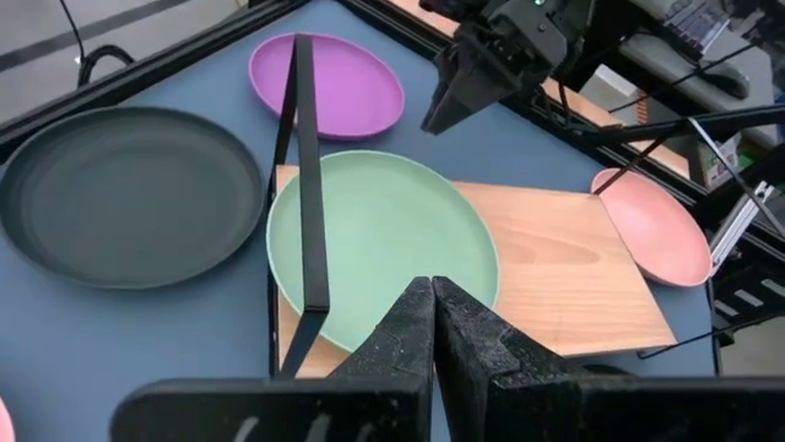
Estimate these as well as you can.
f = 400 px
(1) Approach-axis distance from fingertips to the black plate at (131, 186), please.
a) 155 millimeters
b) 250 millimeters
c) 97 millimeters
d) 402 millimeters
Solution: b
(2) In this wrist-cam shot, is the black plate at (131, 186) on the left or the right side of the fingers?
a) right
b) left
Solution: b
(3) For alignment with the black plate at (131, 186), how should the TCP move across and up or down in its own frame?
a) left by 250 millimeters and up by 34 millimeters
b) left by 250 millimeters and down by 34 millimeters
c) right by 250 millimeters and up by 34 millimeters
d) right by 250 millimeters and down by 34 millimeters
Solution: b
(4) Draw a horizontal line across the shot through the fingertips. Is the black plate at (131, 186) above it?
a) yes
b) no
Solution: a
